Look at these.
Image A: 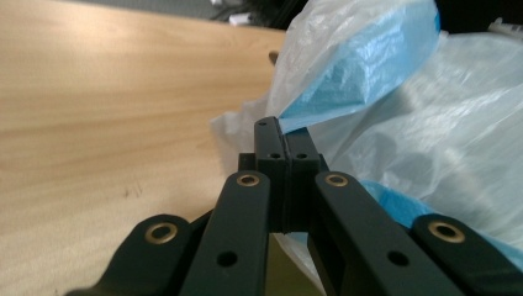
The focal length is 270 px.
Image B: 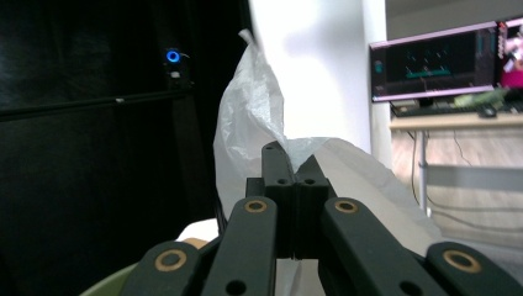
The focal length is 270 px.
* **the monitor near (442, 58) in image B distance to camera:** 145.2 centimetres
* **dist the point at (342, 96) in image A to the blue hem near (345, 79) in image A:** 0.9 centimetres
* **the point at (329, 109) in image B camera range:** 168.8 centimetres
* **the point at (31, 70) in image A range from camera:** 23.5 centimetres
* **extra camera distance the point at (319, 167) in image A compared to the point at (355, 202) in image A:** 2.0 centimetres
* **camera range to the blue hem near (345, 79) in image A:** 13.2 centimetres
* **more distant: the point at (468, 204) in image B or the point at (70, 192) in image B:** the point at (468, 204) in image B
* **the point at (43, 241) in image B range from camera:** 106.3 centimetres
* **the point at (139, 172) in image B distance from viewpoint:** 138.3 centimetres
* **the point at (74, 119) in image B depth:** 112.3 centimetres
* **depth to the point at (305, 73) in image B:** 164.3 centimetres
